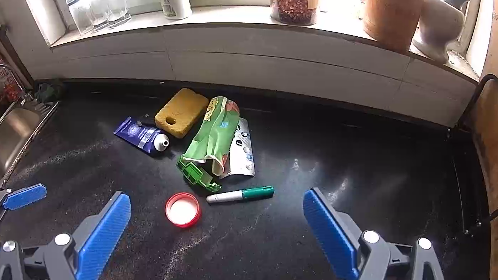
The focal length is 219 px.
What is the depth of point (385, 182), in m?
0.284
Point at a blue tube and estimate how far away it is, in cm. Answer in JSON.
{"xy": [142, 135], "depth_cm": 40.9}
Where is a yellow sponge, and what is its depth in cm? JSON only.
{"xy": [181, 112], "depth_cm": 39.9}
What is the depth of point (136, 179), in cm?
36.1
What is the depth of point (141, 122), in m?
0.424
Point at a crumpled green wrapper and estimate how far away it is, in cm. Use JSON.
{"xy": [214, 130], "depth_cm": 33.8}
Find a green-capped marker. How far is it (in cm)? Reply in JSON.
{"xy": [241, 194], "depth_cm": 30.7}
